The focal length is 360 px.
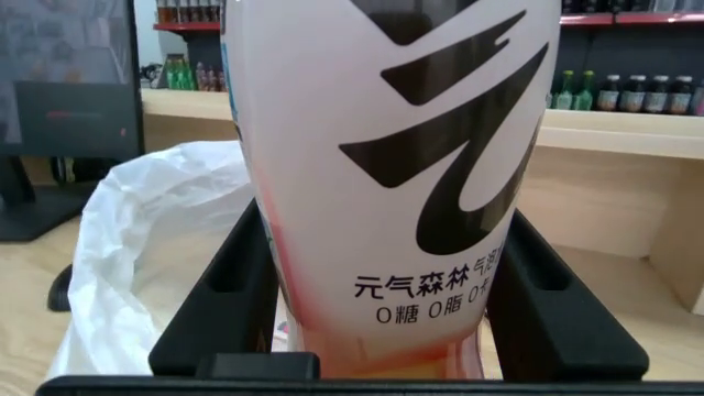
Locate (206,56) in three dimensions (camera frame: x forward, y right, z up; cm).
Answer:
(197.1, -78.6, 79.5)

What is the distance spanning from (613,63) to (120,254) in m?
1.966

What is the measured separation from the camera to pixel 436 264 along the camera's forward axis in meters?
0.069

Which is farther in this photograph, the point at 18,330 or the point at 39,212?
the point at 39,212

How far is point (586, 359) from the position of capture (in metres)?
0.063

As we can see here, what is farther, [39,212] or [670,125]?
[39,212]

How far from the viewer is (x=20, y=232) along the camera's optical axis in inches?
19.20

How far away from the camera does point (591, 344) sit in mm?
66

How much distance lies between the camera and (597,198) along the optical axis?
0.437 meters

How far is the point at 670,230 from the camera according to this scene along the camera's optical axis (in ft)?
1.302

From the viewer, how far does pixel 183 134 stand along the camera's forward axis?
0.614 metres

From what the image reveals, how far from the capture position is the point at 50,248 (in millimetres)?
468

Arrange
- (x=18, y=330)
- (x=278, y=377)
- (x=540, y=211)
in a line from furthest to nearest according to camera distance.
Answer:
(x=540, y=211), (x=18, y=330), (x=278, y=377)

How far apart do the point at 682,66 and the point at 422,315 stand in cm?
206.3

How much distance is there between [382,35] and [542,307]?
62 millimetres

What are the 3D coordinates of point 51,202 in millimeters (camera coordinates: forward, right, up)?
(568, -474, -5)

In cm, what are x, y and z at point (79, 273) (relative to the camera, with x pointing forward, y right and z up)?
(26.5, -20.0, -5.5)

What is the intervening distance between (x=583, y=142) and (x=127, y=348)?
0.419 m

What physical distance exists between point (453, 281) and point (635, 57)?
78.76 inches

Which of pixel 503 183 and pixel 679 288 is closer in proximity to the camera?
pixel 503 183

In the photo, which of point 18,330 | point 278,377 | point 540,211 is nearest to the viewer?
point 278,377

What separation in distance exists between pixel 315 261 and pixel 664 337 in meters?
0.411

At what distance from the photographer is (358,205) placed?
6.1 cm
